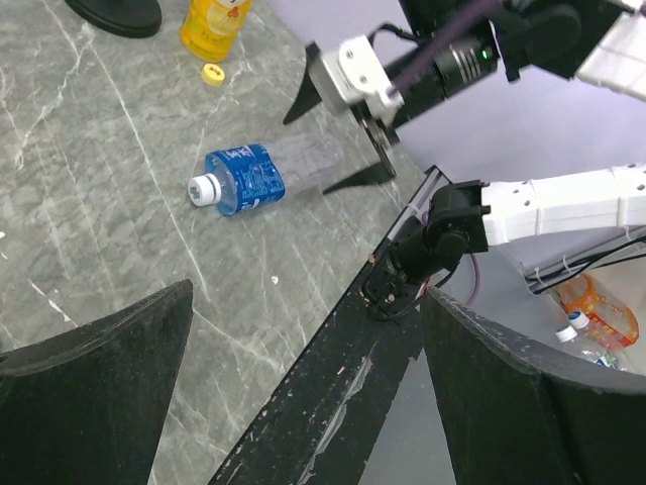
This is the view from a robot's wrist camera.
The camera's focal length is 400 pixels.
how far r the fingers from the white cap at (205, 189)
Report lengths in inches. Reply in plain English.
11.6 in.
